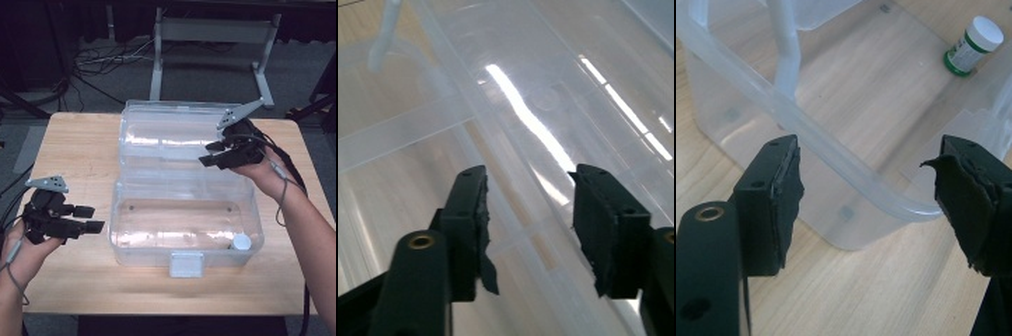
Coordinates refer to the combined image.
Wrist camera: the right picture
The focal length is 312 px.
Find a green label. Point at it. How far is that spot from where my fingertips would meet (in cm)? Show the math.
Where the fingertips would meet: pixel (872, 184), depth ≈ 11.4 cm
Green label: pixel (974, 46), depth ≈ 33.9 cm
Forward = object depth - fingertip depth = 33.9 - 11.4 = 22.5 cm
Right of the fingertips ≈ 13.1 cm
Down from the fingertips ≈ -13.7 cm
Distance = √(forward² + right² + down²) = √(22.5² + 13.1² + (-13.7)²) = 29.4 cm
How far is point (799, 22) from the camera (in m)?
0.136
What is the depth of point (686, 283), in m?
0.054
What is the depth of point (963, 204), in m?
0.091
